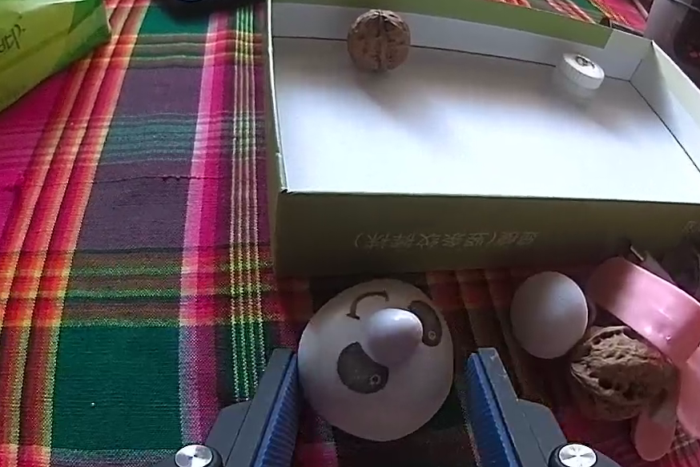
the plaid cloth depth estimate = 12 centimetres
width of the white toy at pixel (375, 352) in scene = 4 centimetres
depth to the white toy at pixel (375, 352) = 11 centimetres
